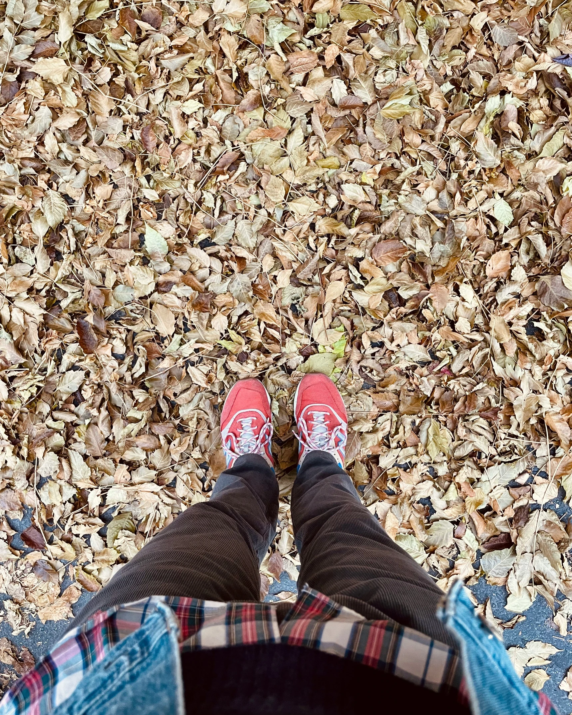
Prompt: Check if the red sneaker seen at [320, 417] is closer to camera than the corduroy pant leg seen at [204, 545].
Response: No.

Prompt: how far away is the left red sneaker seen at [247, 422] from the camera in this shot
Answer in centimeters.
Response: Roughly 93.8 cm from the viewpoint.

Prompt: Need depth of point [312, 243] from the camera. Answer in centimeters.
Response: Around 94.3 cm.

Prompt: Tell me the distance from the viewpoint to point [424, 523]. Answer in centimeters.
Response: The depth is 94.9 cm.

